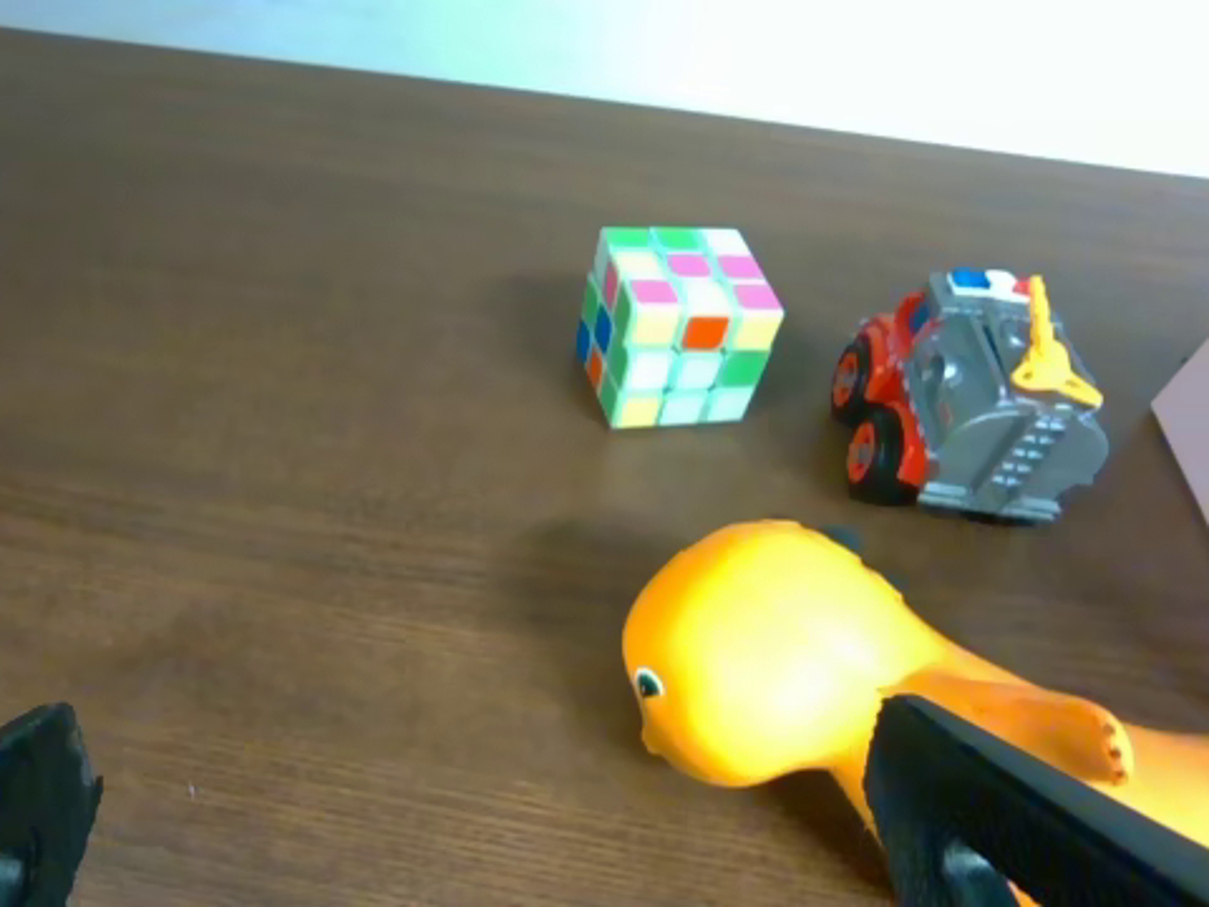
Input: Would the toy car go between two walls 1.7 in apart?
Output: no
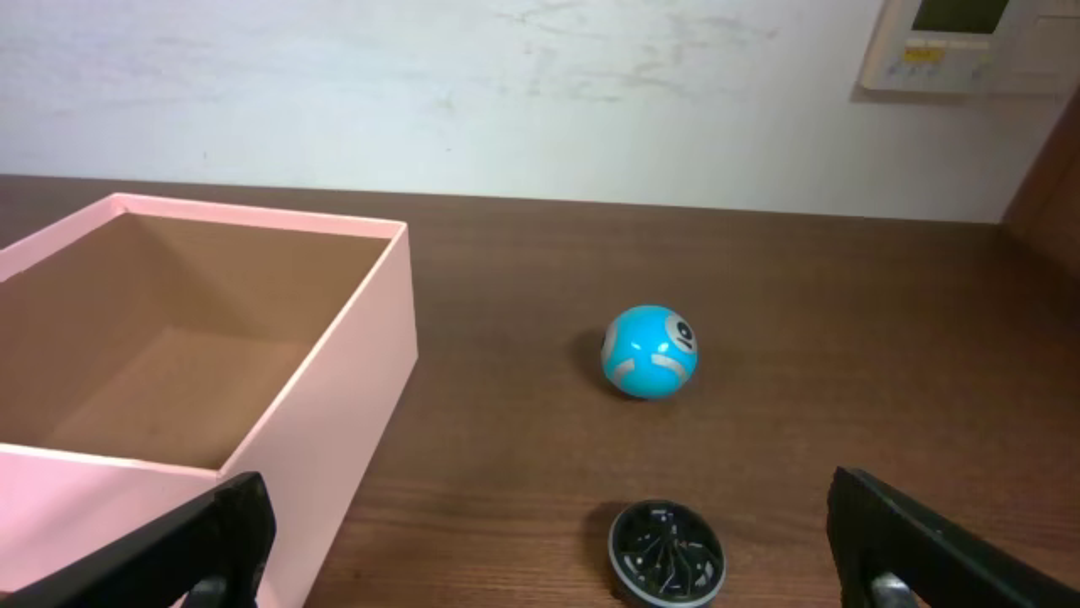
Input: Would the blue ball go between two walls 1 in apart?
Output: no
